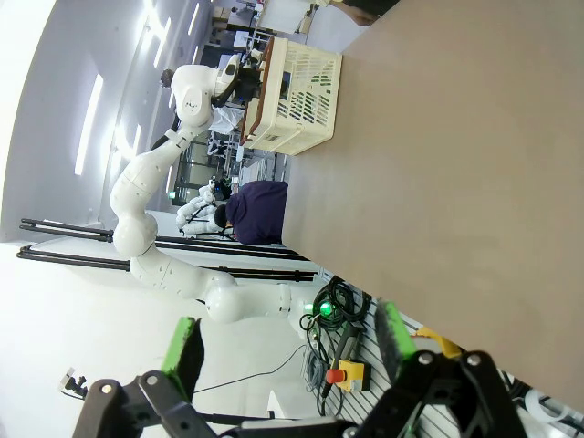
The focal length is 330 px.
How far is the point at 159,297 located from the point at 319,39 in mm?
3430

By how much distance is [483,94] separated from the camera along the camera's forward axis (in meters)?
0.345

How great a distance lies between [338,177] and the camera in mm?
778

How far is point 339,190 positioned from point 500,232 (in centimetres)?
47.3

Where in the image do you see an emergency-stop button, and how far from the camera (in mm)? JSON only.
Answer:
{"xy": [351, 372], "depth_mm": 751}

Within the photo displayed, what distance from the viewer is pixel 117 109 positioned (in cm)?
304.5

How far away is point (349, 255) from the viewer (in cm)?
67.3

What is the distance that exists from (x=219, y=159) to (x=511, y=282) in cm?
473.0

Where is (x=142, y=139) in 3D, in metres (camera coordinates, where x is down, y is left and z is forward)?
(-1.126, 1.944, 3.899)

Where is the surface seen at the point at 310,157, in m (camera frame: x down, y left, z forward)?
(-0.211, -0.058, 1.007)

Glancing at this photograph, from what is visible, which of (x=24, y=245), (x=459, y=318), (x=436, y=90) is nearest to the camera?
(x=459, y=318)

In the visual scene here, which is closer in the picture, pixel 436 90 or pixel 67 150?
pixel 436 90

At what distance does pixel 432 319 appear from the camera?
0.402 meters

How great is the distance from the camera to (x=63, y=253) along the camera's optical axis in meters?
1.499

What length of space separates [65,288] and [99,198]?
189.9 centimetres

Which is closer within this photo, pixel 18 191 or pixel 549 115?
pixel 549 115

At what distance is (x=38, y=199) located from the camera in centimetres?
195.9

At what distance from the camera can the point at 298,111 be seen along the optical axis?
31.50 inches
